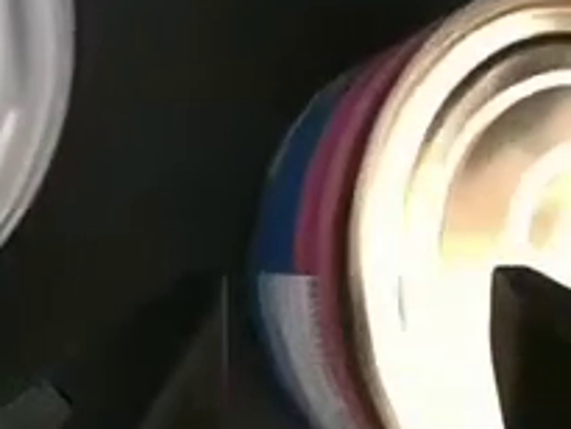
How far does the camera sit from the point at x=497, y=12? 0.127 m
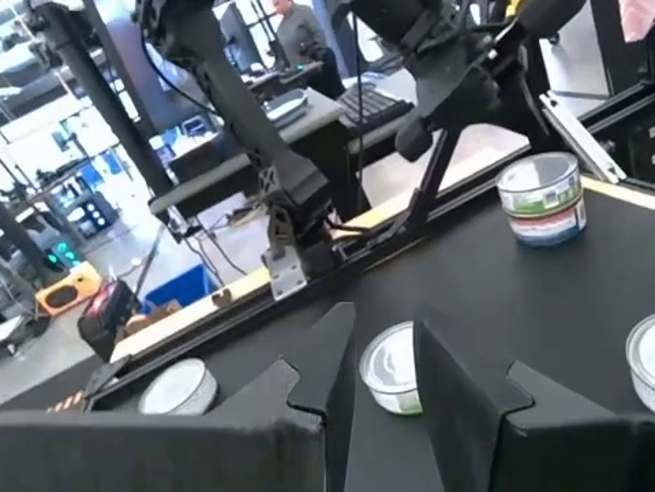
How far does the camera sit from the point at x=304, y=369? 0.071 m
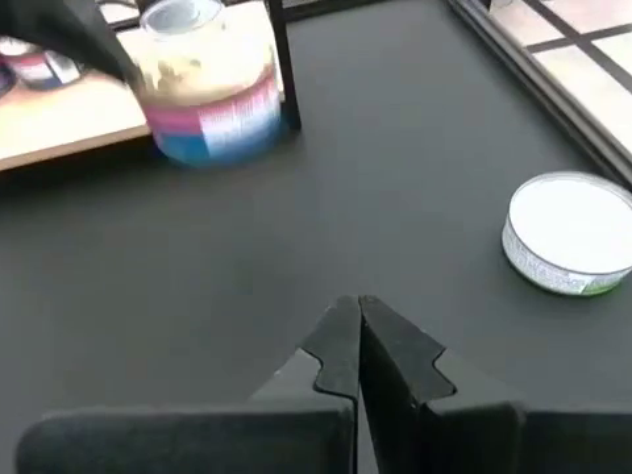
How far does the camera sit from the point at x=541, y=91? 0.397 m
